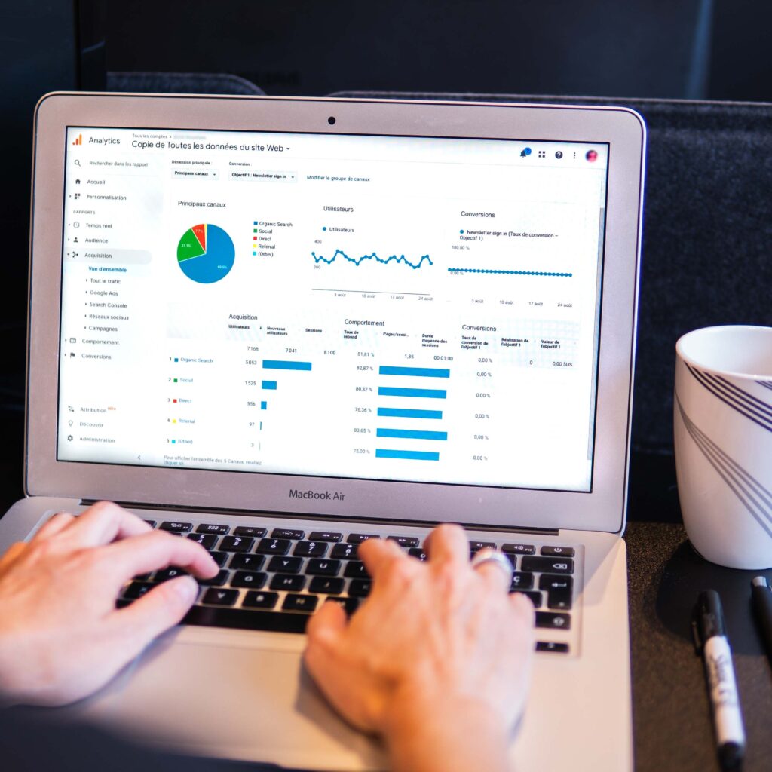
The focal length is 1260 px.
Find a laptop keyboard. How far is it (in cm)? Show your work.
Location: (338, 576)
Opposite edges: (133, 579), (572, 585)
Apparent size = √((572 - 133)² + (585 - 579)²) = 439 px
Real size ≈ 22.3 cm
Depth = focal length · real size / apparent size = 1260 · 22.3 / 439 = 64.0 cm
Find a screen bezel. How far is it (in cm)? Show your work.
Location: (354, 491)
Opposite edges: (30, 297), (632, 320)
Apparent size = √((632 - 30)² + (320 - 297)²) = 602 px
Real size ≈ 32.8 cm
Depth = focal length · real size / apparent size = 1260 · 32.8 / 602 = 68.7 cm
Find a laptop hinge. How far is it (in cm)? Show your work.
Location: (323, 518)
Opposite edges: (81, 503), (555, 534)
Apparent size = √((555 - 81)² + (534 - 503)²) = 475 px
Real size ≈ 26.1 cm
Depth = focal length · real size / apparent size = 1260 · 26.1 / 475 = 69.2 cm
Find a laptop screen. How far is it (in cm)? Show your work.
Location: (331, 304)
Opposite edges: (65, 292), (598, 316)
Apparent size = √((598 - 65)² + (316 - 292)²) = 534 px
Real size ≈ 29.1 cm
Depth = focal length · real size / apparent size = 1260 · 29.1 / 534 = 68.7 cm
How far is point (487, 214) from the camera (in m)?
0.678
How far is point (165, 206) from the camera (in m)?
0.695
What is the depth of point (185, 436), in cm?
70.3
